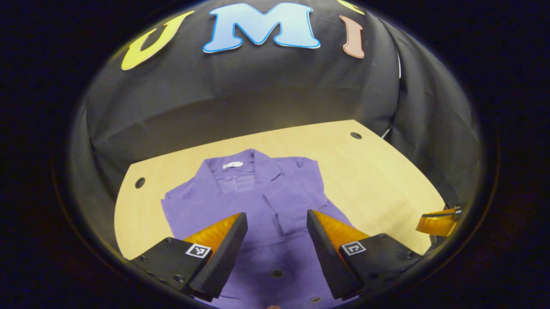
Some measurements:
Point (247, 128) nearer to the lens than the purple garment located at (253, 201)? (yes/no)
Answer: no
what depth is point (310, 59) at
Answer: ~33.5 cm
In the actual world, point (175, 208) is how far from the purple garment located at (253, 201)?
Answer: ~19.2 cm
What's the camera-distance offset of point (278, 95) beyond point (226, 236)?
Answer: ~34.1 cm
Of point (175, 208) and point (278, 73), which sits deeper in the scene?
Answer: point (278, 73)
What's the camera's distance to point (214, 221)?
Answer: ~22.2 cm
